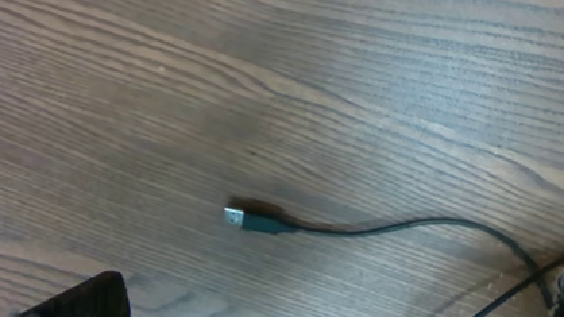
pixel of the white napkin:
No white napkin visible.
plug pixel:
x=236, y=216
